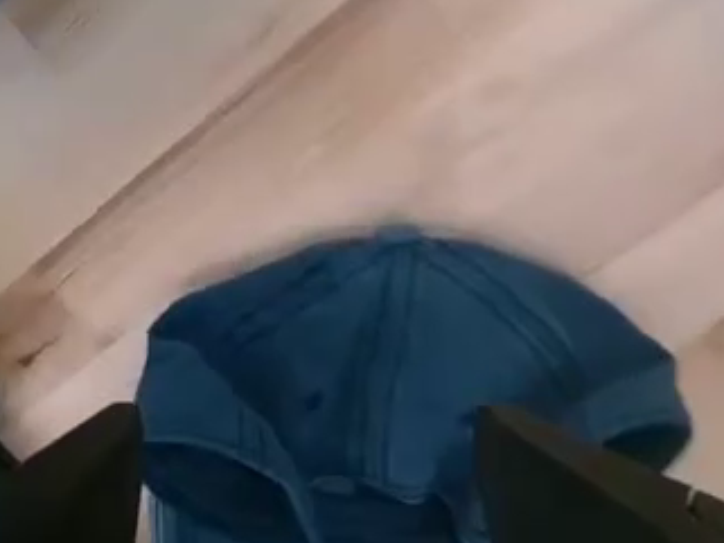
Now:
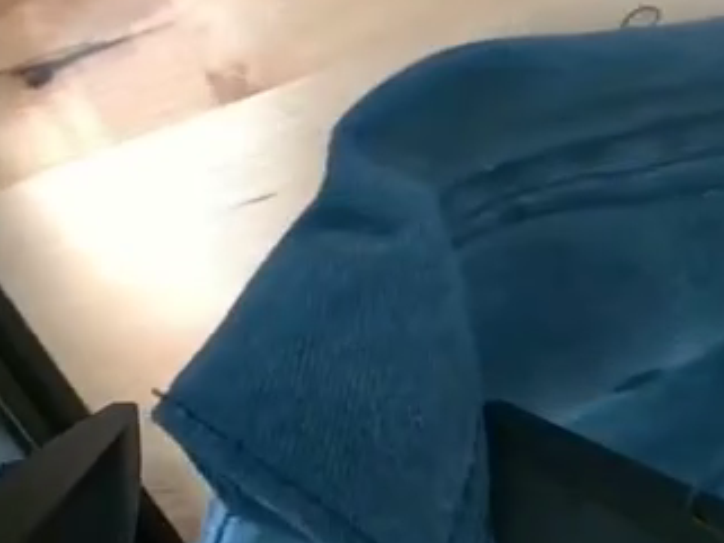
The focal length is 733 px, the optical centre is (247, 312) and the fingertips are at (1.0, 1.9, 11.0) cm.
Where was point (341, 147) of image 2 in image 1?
[152, 338]
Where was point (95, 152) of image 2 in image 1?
[57, 386]
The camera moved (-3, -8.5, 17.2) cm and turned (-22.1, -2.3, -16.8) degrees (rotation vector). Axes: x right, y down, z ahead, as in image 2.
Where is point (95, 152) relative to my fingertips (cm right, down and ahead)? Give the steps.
Same point in image 1: (57, 386)
Lens distortion: small
Without the rotation = (57, 386) rotated by (22.1, 2.3, 16.8) degrees = (108, 44)
Shift in y = 44 - 152 = -108 px
Pixels from centre = 44 - 312 = -268 px
Depth = (focal length × move down - pixels from centre × move ahead) / shift = (733 × (-8.5) - (-268) × 17.2) / (-108) = (-6230.5 - (-4609.6)) / (-108) = -1620.9 / (-108) = 15.0 cm
Right of the camera = (x - centre x) × depth / focal length = (95 - 247) × 15.0 / 733 = -3.1 cm
Down from the camera = (y - centre y) × depth / focal length = (152 - 312) × 15.0 / 733 = -3.3 cm
From the fingertips = (right, down, depth) - fingertips = (-3.1, -3.3, 15.0) - (1.0, 1.9, 11.0) = (-4.1, -5.2, 4.0) cm
Between the fingers? no
